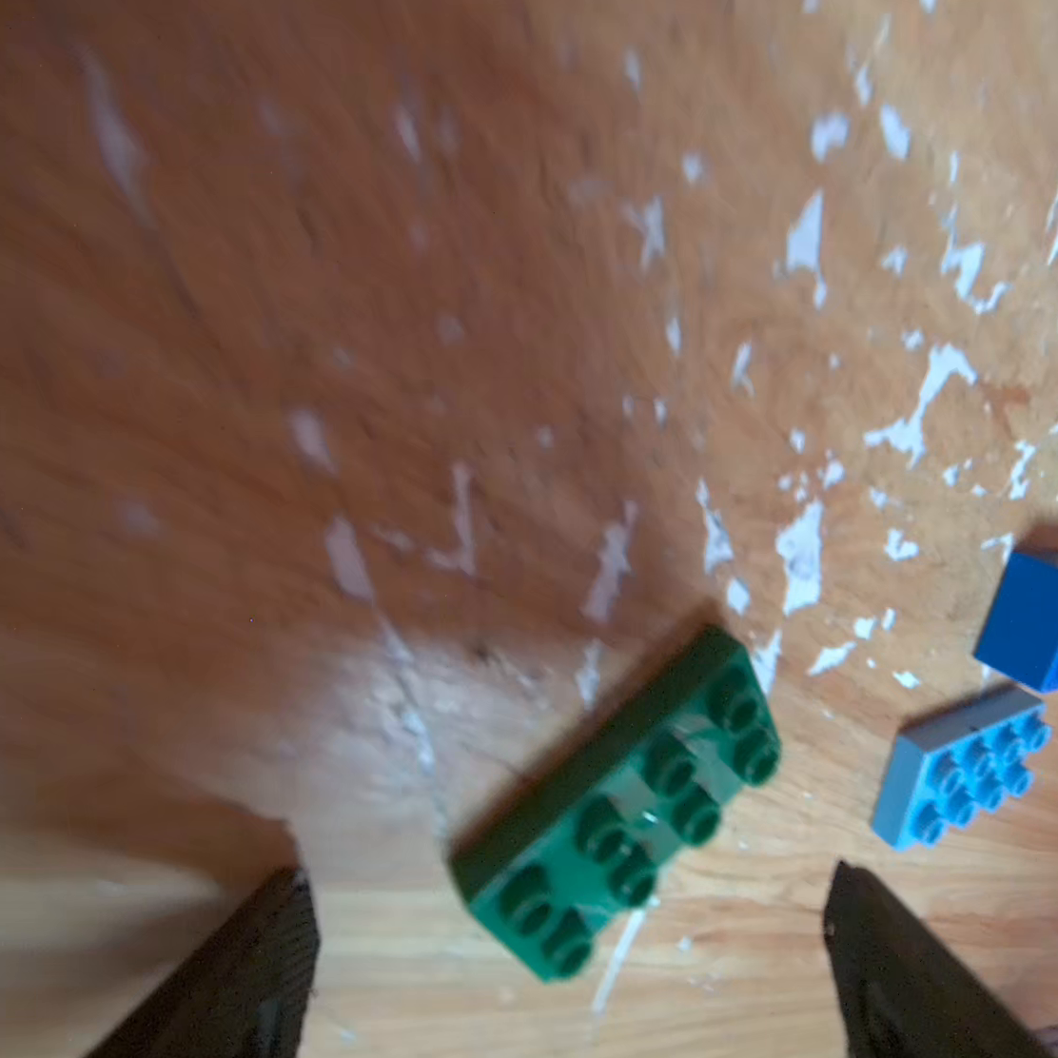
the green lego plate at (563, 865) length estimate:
6.2 centimetres.
